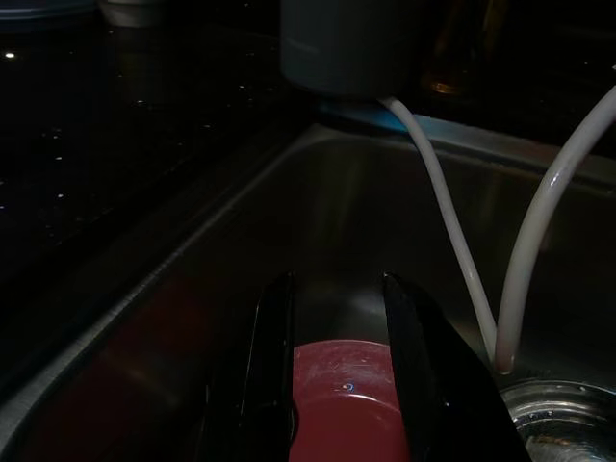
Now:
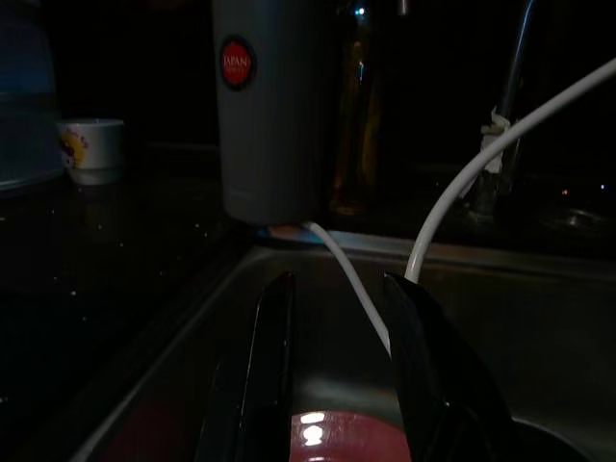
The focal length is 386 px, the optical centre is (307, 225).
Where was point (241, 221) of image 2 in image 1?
[300, 89]
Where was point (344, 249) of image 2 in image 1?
[432, 143]
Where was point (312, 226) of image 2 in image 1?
[394, 106]
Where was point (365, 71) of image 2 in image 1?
out of view
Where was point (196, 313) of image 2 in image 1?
[227, 204]
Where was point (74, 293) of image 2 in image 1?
[61, 158]
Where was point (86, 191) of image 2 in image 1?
[118, 33]
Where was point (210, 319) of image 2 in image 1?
[245, 213]
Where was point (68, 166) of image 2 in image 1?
[100, 0]
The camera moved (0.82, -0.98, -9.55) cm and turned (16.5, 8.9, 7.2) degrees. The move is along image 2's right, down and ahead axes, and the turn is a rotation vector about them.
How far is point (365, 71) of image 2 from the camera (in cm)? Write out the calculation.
Same point in image 1: out of view, so can't triangulate
Depth by eye ≈ 41.3 cm
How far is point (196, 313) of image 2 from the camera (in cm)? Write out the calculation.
Same point in image 1: (227, 204)
Lens distortion: small
Corrected for the turn = (227, 204) rotated by (-16.5, -8.9, -7.2) degrees = (163, 334)
Shift in x = 163 - 196 = -33 px
Pixels from centre = 163 - 307 = -144 px
Depth = (focal length · move right - pixels from centre · move ahead) / shift = (386 · 0.82 - (-144) · (-9.55)) / (-33) = (316.52 - 1375.2) / (-33) = -1058.68 / (-33) = 32.1 cm
